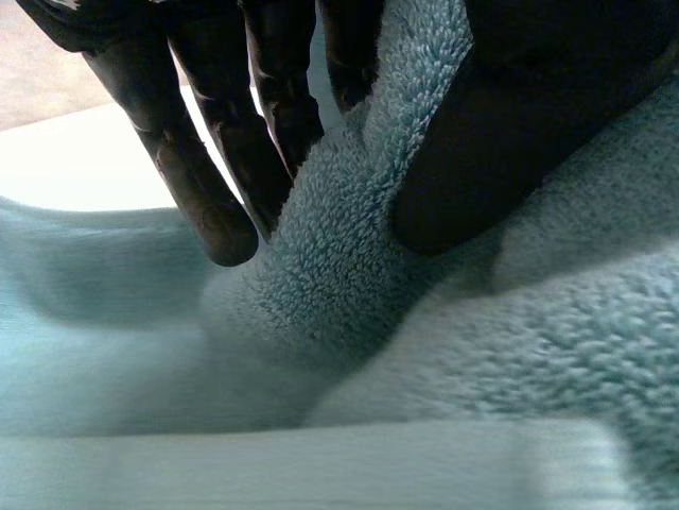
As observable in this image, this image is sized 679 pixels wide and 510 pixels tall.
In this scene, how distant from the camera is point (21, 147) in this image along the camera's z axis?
20.92 inches

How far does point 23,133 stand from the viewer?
1.889ft

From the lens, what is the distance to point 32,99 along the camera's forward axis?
23.94 inches

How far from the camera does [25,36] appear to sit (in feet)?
1.923

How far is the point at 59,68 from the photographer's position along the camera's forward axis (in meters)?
0.634

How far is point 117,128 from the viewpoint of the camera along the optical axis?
61.6 centimetres

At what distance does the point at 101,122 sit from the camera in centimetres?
63.1
